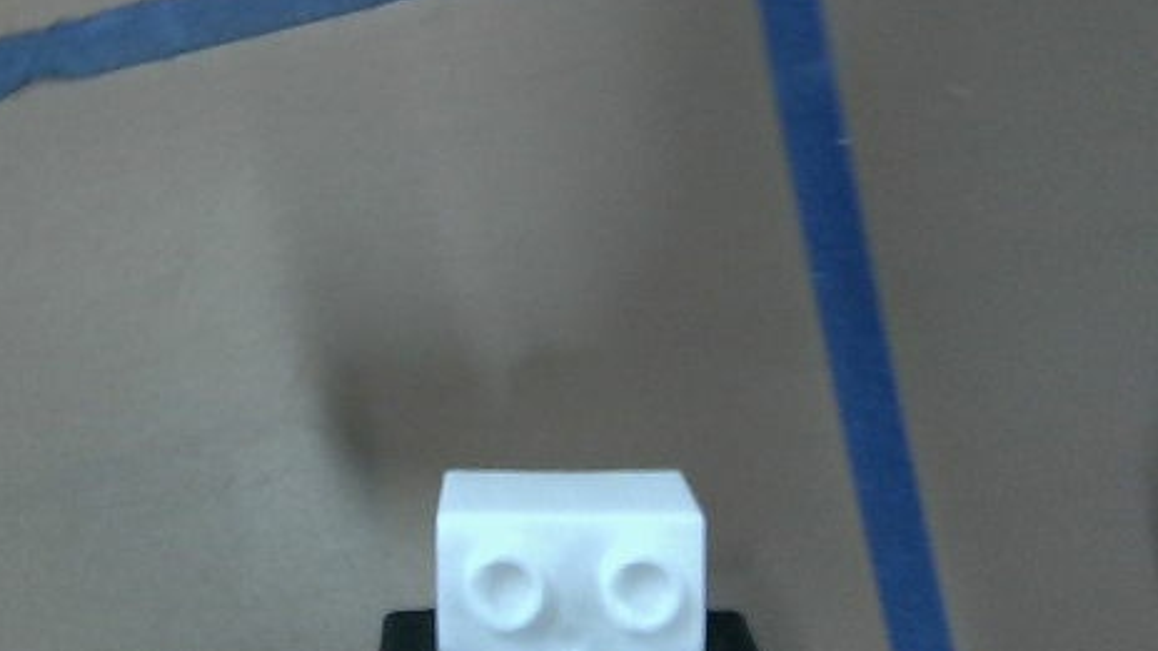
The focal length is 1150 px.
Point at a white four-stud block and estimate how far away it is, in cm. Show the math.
Location: (570, 574)
Endpoints: (437, 621), (705, 621)
Size in the image = 705 - 437 = 268 px
Physical size ≈ 3.2 cm
Depth = focal length · physical size / size in the image = 1150 · 3.2 / 268 = 13.7 cm
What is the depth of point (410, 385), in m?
0.194
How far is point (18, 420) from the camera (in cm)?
19.8
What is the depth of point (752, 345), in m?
0.190
